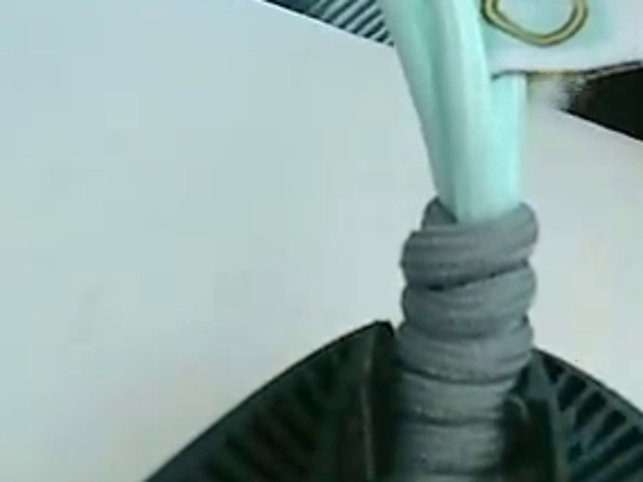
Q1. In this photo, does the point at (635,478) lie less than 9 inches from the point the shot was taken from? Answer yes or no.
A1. Yes.

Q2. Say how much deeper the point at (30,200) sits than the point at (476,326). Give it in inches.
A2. About 13.4 inches.

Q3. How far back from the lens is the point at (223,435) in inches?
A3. About 4.5 inches.

